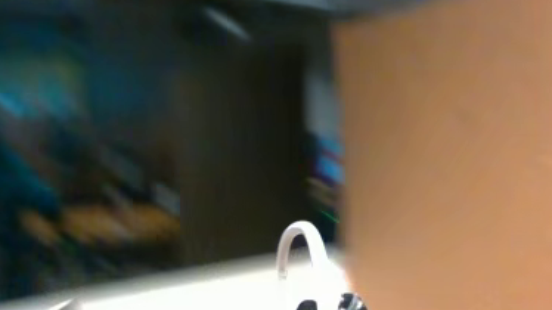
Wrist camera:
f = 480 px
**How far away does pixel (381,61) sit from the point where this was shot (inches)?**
28 in

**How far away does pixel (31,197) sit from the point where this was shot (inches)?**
84 in

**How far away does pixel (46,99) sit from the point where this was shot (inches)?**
86 in

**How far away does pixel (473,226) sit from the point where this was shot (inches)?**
23 in

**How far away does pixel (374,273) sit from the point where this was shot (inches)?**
29 in

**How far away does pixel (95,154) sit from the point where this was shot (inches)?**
87 in

